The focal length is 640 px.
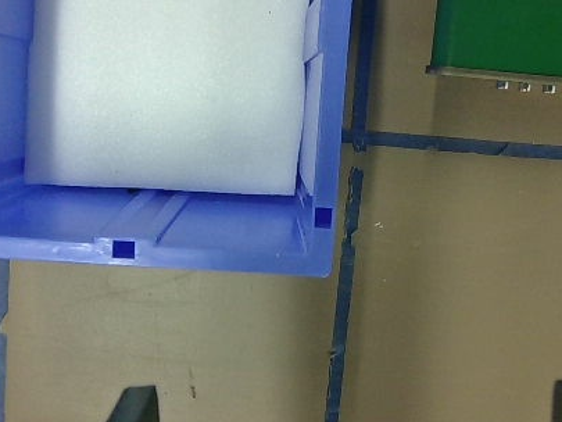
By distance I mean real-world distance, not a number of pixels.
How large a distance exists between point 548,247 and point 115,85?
0.318 metres

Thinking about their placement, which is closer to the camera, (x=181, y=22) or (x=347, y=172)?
(x=181, y=22)

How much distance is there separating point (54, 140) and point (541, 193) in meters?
0.330

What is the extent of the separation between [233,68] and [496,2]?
0.161m

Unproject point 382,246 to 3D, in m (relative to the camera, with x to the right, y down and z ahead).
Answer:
(0.072, 0.025, 0.456)

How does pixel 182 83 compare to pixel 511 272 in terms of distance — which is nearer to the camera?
pixel 182 83

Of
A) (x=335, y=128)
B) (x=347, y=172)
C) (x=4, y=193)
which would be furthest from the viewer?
(x=347, y=172)

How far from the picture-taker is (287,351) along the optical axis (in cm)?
47.1

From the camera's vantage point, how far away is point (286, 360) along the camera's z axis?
1.548ft

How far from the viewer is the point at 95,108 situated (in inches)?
15.79

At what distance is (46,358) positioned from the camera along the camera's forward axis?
1.545 ft

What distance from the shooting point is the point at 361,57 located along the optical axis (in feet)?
1.410

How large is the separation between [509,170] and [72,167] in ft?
0.964

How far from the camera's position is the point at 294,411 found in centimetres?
48.0

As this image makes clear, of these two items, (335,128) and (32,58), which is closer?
(335,128)

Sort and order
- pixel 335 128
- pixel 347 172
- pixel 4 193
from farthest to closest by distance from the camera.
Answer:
1. pixel 347 172
2. pixel 4 193
3. pixel 335 128

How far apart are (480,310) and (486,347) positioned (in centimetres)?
2.9

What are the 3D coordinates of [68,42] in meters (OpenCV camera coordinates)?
(-0.131, -0.104, 0.394)

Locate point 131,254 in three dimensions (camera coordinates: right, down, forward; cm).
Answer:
(-7.3, 2.1, 31.7)

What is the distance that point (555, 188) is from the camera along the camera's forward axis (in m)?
0.448

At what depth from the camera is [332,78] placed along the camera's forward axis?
0.995 ft

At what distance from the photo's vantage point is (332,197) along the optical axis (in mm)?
316

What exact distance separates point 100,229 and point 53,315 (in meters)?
0.154
